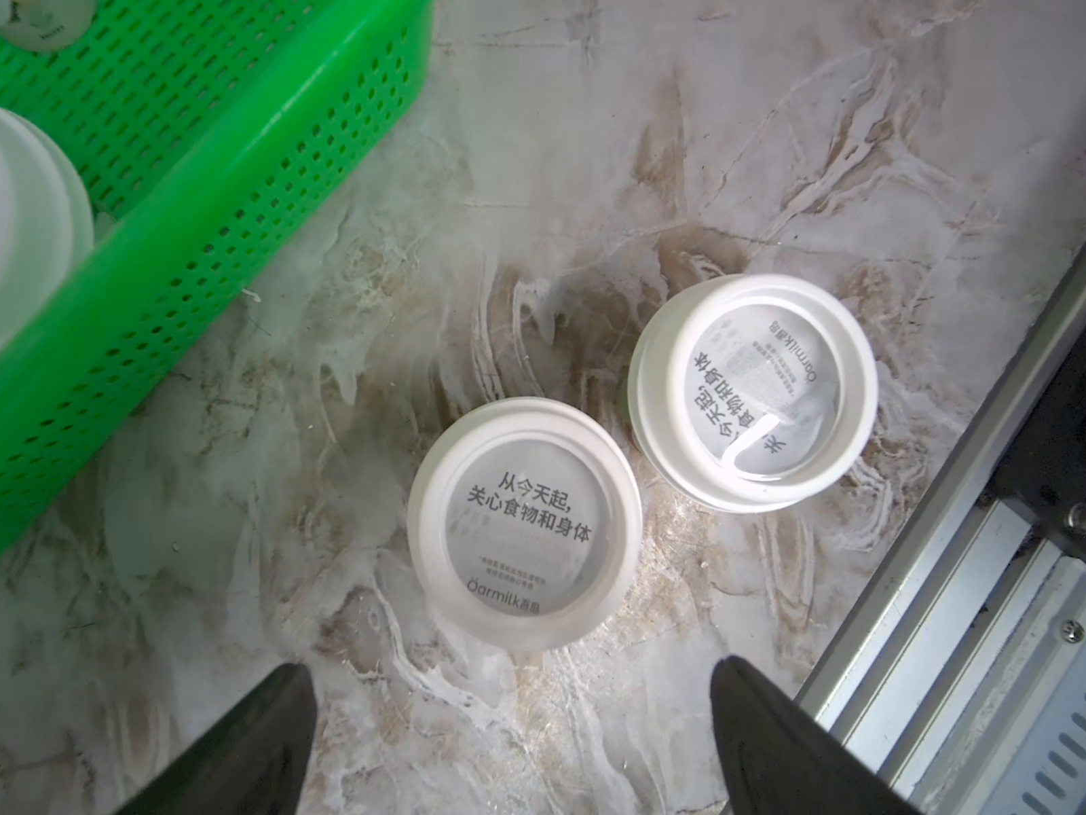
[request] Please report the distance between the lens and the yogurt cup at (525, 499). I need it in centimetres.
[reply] roughly 13.7 centimetres
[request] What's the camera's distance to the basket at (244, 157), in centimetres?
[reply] roughly 10.7 centimetres
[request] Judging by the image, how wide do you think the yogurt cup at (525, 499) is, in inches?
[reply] roughly 2.7 inches
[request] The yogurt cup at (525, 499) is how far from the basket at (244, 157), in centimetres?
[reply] roughly 10.8 centimetres
